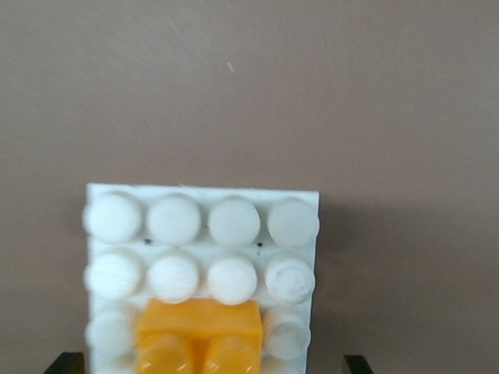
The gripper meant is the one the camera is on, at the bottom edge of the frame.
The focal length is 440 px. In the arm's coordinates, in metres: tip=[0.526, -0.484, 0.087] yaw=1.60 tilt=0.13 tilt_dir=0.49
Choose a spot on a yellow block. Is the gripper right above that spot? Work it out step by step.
Yellow block: pixel (200, 343)
Spot straight below the gripper: (215, 289)
Offset right in the picture ≈ -0.009 m
Offset up in the picture ≈ -0.019 m
Picture right, in the arm's axes = (cos(yaw), sin(yaw)) = (cos(1.60), sin(1.60)) = (-0.029, 1.000)
Picture up, in the arm's axes = (-sin(yaw), cos(yaw)) = (-1.000, -0.029)
Move = offset right · picture right + offset up · picture up = -0.009 · (-0.029, 1.000) + (-0.019) · (-1.000, -0.029) = (0.019, -0.008) m
New position = tip + move = (0.526, -0.484) + (0.019, -0.008) = (0.545, -0.492) m
Length of the move = √(0.019² + (-0.008)²) = 0.021 m
Lined up (within 0.02 m)? 0.021 ≥ 0.02, so no
